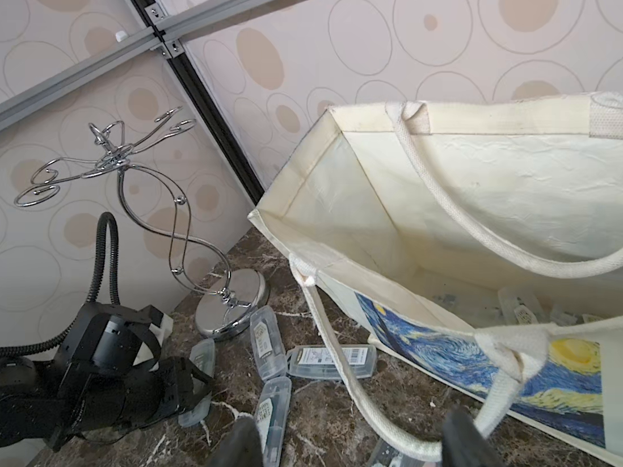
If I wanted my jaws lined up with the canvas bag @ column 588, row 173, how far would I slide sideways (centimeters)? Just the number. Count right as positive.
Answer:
+18.4
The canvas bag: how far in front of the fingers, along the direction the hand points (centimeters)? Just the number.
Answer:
21.9
